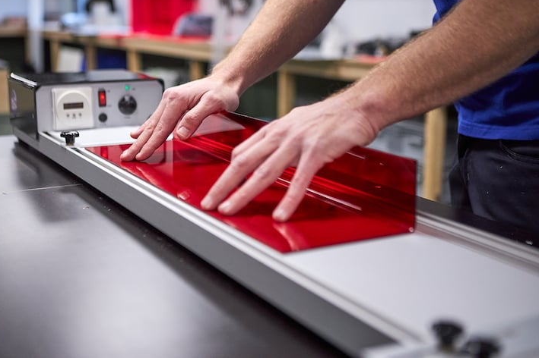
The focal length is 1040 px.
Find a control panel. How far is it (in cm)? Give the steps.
Position in the image: (96, 105)
Opposite edges: (37, 111), (160, 97)
Span in the image = sqrt((160 - 37)**2 + (111 - 97)**2) = 124 px
Actual span ~ 18.4 cm
Depth = focal length * actual span / span in the image = 1040 * 18.4 / 124 = 154.3 cm
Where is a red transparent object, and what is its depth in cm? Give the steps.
Position in the image: (324, 205)
Opposite edges: (87, 148), (413, 211)
Span in the image = sqrt((413 - 87)**2 + (211 - 148)**2) = 332 px
Actual span ~ 35.2 cm
Depth = focal length * actual span / span in the image = 1040 * 35.2 / 332 = 110.3 cm
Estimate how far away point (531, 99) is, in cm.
129.9
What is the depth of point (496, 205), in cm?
133.2
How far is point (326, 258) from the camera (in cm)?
93.9
